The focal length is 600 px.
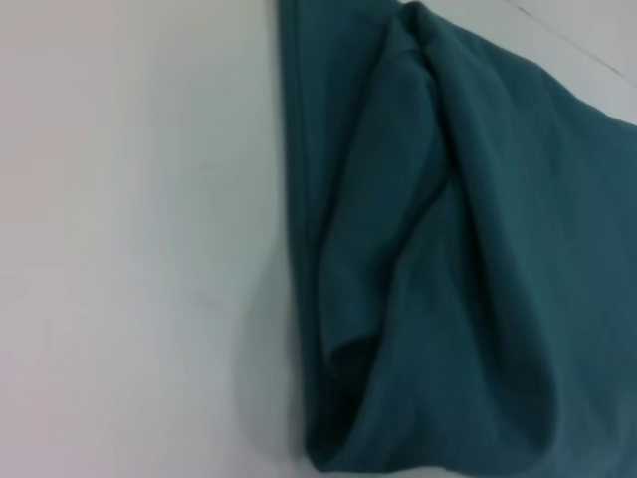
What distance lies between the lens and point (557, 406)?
20.8cm

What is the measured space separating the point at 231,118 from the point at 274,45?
0.045 metres

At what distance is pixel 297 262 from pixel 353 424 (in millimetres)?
57

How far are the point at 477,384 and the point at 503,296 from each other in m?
0.032

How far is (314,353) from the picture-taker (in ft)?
0.650

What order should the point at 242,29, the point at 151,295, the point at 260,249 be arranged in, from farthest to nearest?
the point at 242,29
the point at 260,249
the point at 151,295

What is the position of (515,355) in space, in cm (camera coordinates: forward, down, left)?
(21.0, 3.9, -7.0)

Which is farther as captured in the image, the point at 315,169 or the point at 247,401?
the point at 315,169

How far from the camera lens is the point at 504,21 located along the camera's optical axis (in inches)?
14.78

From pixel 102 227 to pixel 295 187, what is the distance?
72mm

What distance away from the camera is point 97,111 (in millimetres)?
185

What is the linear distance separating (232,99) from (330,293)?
7.9 cm

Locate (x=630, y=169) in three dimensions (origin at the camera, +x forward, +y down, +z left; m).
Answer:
(0.352, -0.042, -0.183)

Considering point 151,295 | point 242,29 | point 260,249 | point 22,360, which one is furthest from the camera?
point 242,29

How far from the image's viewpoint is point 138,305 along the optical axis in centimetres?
17.2

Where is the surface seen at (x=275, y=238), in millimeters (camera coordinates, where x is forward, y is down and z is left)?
(209, -2, 13)

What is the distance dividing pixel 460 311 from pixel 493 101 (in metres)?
0.104

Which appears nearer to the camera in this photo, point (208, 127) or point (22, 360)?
point (22, 360)

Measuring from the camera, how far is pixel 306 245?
211mm

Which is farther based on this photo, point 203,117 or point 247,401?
point 203,117

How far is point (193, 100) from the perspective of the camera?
208 mm

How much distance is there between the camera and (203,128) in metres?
0.207

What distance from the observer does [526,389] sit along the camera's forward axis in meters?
0.208
